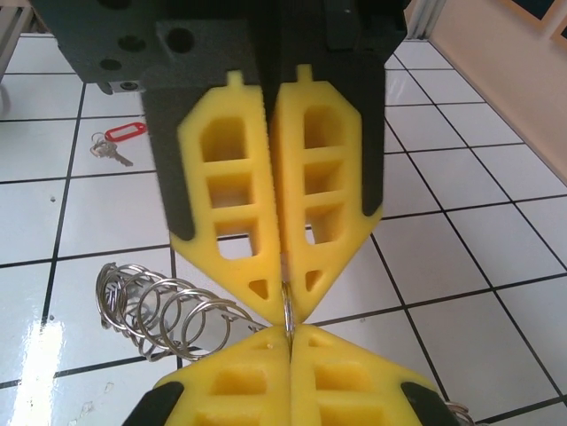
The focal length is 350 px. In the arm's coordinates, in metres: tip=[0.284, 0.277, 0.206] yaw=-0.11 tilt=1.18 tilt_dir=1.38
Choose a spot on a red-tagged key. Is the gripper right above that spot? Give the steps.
Red-tagged key: at (122, 135)
Spot straight below the gripper: below the image
Offset right in the image ≈ -0.163 m
Offset up in the image ≈ 0.308 m
Image right, in the arm's axes = (cos(yaw), sin(yaw)) = (cos(-0.11), sin(-0.11)) = (0.994, -0.110)
Image up, in the arm's axes = (-sin(yaw), cos(yaw)) = (0.110, 0.994)
Move = offset right · image right + offset up · image up = -0.163 · (0.994, -0.110) + 0.308 · (0.110, 0.994) = (-0.128, 0.324) m
Target = tip + move = (0.284, 0.277) + (-0.128, 0.324) = (0.156, 0.601) m
Distance to move = √((-0.128)² + 0.324²) = 0.348 m
Lined up (within 0.02 m)? 0.348 ≥ 0.02, so no
